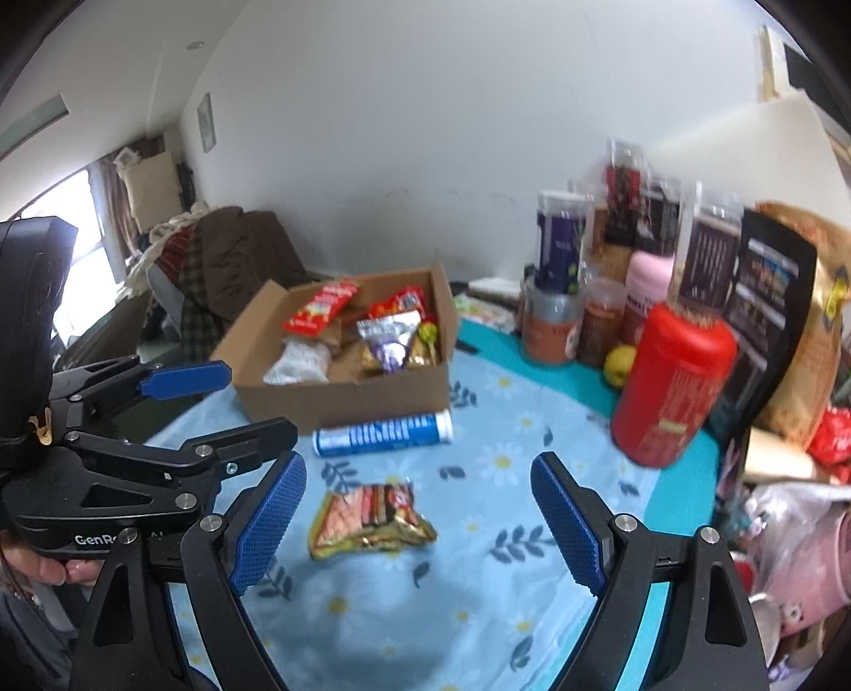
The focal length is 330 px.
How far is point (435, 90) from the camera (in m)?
0.488
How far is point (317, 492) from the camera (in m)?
0.295
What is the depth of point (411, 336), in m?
0.343
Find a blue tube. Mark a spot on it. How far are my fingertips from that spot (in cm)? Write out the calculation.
Where the fingertips would meet: at (422, 452), depth ≈ 12.9 cm
Blue tube: at (432, 428), depth ≈ 32.1 cm
Ahead = object depth − fingertip depth = 32.1 − 12.9 = 19.2 cm
Right of the fingertips ≈ 1.1 cm
Down from the fingertips ≈ 2.9 cm
Distance = √(ahead² + right² + down²) = √(19.2² + 1.1² + 2.9²) = 19.4 cm
